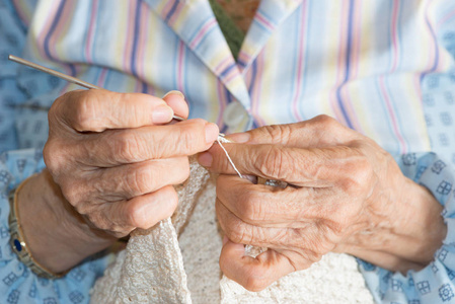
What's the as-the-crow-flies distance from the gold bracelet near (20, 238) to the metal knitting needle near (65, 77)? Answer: 132 millimetres
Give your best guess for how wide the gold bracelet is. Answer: 10 millimetres
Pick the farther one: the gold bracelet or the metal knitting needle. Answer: the gold bracelet
